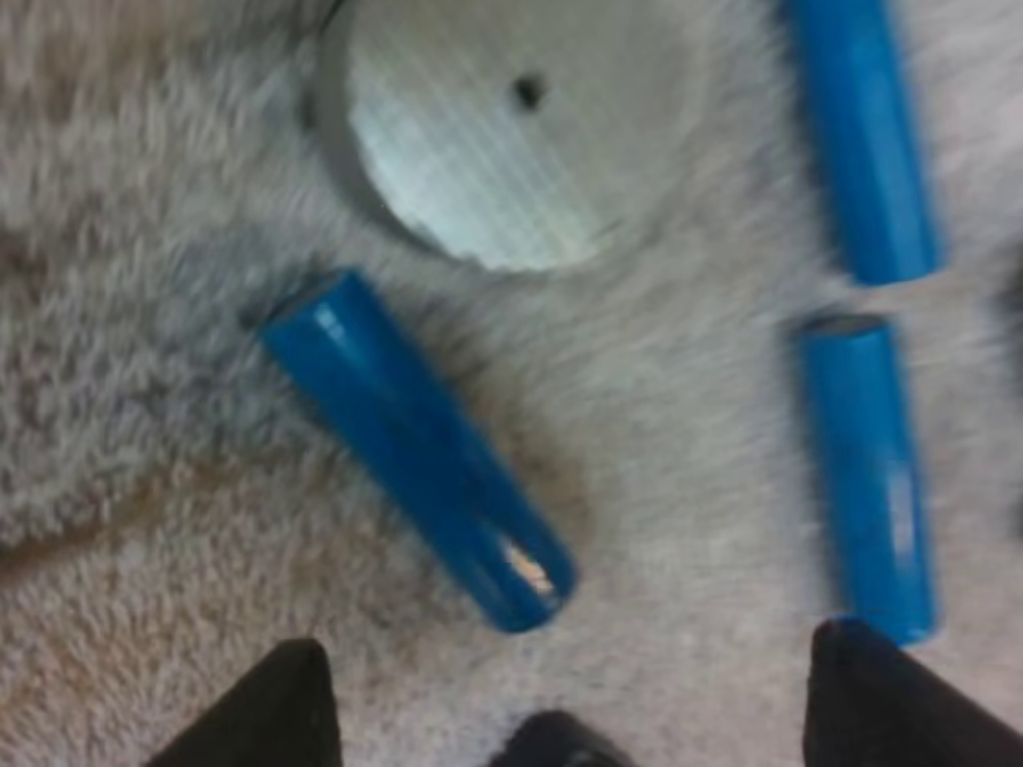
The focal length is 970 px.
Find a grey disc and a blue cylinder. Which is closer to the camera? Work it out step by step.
Grey disc: at (513, 128), depth ≈ 13.2 cm
Blue cylinder: at (851, 352), depth ≈ 17.8 cm
Depths: 13.2 < 17.8
Closer to the camera: grey disc
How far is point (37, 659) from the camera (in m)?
0.144
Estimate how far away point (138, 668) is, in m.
0.150
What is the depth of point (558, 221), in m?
0.137
